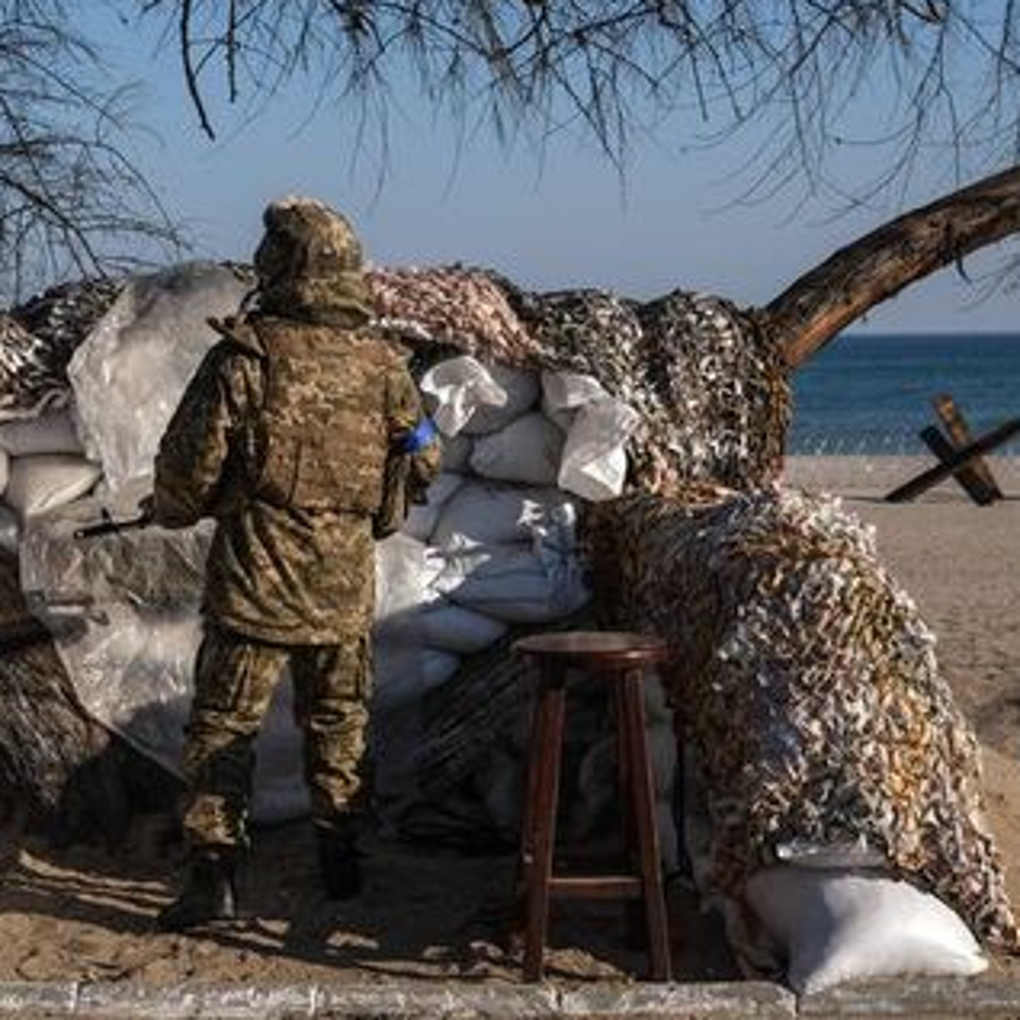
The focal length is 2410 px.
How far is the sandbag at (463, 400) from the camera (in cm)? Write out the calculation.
Opposite edges: (431, 416), (494, 375)
Physical size ≈ 22.4 cm
Size in pixels = √((494 - 431)² + (416 - 375)²) = 75 px
Depth = focal length · physical size / size in pixels = 2410 · 22.4 / 75 = 719.8 cm
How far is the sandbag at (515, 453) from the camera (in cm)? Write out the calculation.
Opposite edges: (471, 449), (561, 449)
Physical size ≈ 27.2 cm
Size in pixels = 561 - 471 = 90 px
Depth = focal length · physical size / size in pixels = 2410 · 27.2 / 90 = 728.4 cm
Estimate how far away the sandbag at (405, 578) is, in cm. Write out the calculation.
Opposite edges: (402, 533), (402, 614)
Physical size ≈ 24.1 cm
Size in pixels = 614 - 533 = 81 px
Depth = focal length · physical size / size in pixels = 2410 · 24.1 / 81 = 717.0 cm
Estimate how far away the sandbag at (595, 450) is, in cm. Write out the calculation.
Opposite edges: (604, 399), (587, 501)
Physical size ≈ 30.4 cm
Size in pixels = √((604 - 587)² + (501 - 399)²) = 103 px
Depth = focal length · physical size / size in pixels = 2410 · 30.4 / 103 = 711.3 cm
